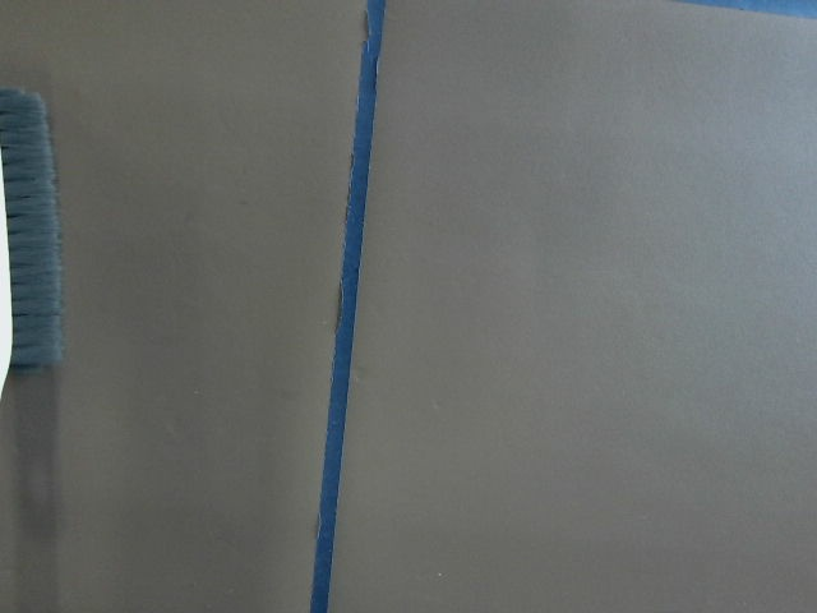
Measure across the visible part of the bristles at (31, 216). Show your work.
Real size ≈ 14.9 cm
Edges: (25, 91), (39, 366)
Apparent size = √((39 - 25)² + (366 - 91)²) = 275 px
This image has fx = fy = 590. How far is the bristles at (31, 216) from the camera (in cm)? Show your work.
Distance = focal length · real size / apparent size = 590 · 14.9 / 275 = 32.0 cm
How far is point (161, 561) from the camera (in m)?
0.339
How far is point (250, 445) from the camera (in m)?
0.336
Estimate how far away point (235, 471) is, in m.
0.337
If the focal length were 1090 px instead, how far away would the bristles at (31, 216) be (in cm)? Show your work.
Distance = focal length · real size / apparent size = 1090 · 14.9 / 275 = 59.1 cm
